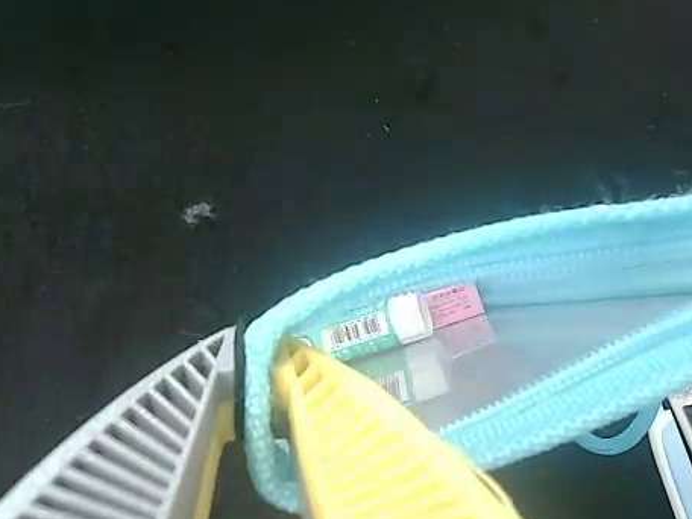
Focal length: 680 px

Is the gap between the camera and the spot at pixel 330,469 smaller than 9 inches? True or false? True.
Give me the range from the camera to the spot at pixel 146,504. 3.6 inches.
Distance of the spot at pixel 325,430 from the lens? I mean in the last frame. 4.3 inches.
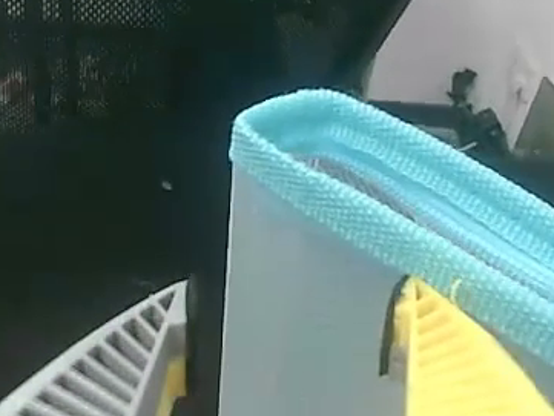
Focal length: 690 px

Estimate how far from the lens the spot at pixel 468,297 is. 5.4 inches.
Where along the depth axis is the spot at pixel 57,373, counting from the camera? 4.1 inches.
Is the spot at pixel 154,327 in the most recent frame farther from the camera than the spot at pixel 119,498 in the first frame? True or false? True.
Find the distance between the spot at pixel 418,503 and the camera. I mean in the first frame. 3.5 inches.
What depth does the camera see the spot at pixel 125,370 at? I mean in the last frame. 4.3 inches.
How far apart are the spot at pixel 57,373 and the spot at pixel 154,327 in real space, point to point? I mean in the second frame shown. 0.8 inches.
